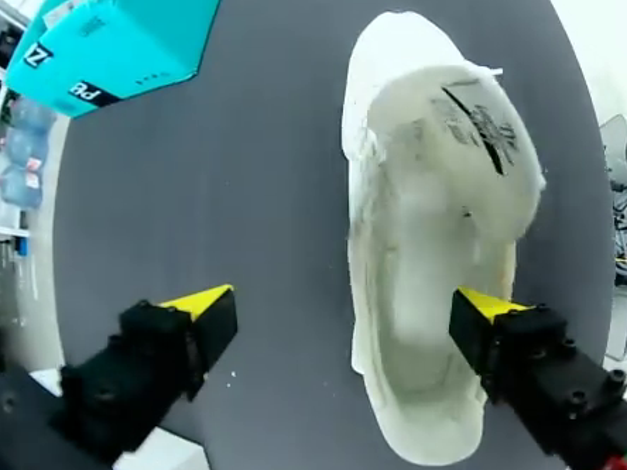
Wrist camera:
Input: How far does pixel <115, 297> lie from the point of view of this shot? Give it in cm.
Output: Along the camera's viewing axis, pixel <115, 297> is 28.8 centimeters out.
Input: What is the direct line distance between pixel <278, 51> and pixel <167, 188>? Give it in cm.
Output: Between pixel <278, 51> and pixel <167, 188>, the distance is 17.5 centimeters.
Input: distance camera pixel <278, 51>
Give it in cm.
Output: Pixel <278, 51> has a depth from the camera of 24.8 centimeters.
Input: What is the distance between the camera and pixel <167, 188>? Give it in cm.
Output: Pixel <167, 188> sits 27.0 centimeters from the camera.
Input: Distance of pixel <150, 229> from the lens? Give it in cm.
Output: Along the camera's viewing axis, pixel <150, 229> is 27.4 centimeters out.
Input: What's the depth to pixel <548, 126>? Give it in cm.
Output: Pixel <548, 126> sits 18.5 centimeters from the camera.
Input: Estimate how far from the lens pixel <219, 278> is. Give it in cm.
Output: From the lens, pixel <219, 278> is about 25.1 centimeters away.
